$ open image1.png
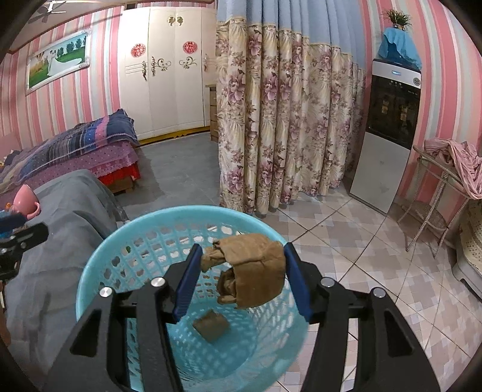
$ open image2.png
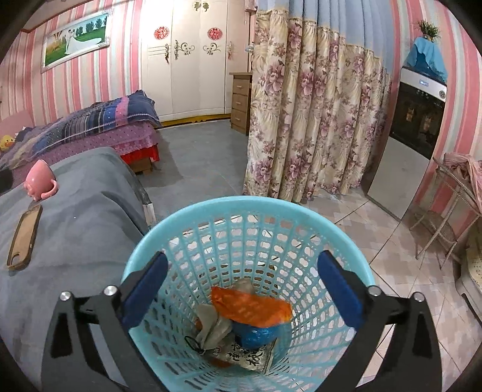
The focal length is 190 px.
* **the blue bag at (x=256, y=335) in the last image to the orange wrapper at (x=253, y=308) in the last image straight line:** 1.9 inches
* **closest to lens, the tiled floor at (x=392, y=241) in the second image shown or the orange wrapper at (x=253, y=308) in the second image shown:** the orange wrapper
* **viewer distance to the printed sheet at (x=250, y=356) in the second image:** 8.7 inches
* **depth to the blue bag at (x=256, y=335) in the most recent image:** 9.0 inches
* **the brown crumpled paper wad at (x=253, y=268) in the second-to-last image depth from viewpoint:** 3.8 inches
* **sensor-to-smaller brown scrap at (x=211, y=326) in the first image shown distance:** 11.3 inches
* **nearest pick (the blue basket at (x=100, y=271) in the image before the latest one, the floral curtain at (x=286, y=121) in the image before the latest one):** the blue basket
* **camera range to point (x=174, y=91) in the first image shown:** 86.0 inches
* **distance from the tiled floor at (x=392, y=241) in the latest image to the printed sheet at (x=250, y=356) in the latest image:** 42.1 inches
